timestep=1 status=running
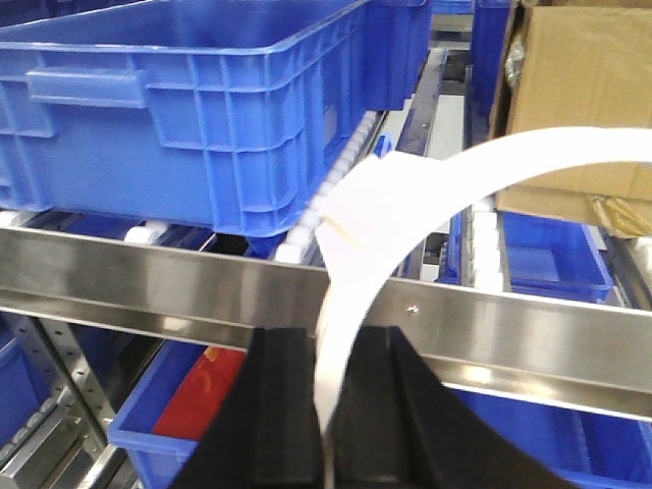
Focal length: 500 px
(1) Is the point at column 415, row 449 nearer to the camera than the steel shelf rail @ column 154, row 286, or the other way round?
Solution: The point at column 415, row 449.
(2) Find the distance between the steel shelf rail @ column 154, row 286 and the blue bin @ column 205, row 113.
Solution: About 0.154 meters.
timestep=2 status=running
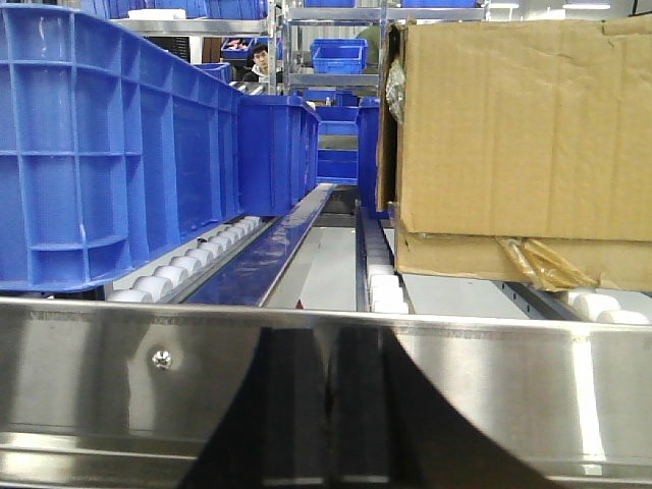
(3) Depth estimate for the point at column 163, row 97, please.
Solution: About 0.419 meters.
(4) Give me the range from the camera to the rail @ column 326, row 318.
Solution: About 0.245 meters.
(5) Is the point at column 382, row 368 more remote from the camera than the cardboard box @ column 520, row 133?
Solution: No.
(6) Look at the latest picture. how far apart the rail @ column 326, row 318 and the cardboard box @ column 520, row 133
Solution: About 0.219 meters.
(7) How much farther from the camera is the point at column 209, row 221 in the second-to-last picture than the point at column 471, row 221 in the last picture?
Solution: 0.091 meters.
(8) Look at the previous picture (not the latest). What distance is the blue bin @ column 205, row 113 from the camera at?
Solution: About 0.412 meters.
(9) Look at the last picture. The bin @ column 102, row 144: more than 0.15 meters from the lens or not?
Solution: Yes.
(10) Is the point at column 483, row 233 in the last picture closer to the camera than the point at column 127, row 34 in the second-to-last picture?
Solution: Yes.
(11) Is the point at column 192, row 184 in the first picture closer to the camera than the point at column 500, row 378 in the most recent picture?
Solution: No.
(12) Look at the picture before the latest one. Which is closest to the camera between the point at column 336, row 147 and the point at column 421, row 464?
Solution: The point at column 421, row 464.
